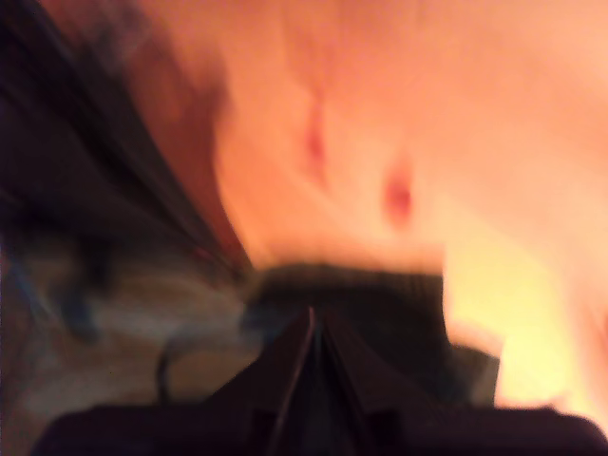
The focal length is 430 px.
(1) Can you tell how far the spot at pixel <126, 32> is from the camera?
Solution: 31.5cm
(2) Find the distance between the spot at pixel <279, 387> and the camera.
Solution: 8.5cm
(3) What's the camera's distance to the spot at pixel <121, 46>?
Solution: 31.2cm
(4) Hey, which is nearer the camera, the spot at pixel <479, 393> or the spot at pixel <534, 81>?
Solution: The spot at pixel <479, 393>
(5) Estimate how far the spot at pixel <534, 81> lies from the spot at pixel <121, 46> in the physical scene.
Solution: 27.3cm
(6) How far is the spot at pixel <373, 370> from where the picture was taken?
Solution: 9.1cm
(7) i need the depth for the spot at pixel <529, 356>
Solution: 19.5cm
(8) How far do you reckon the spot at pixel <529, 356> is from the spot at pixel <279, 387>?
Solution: 15.4cm
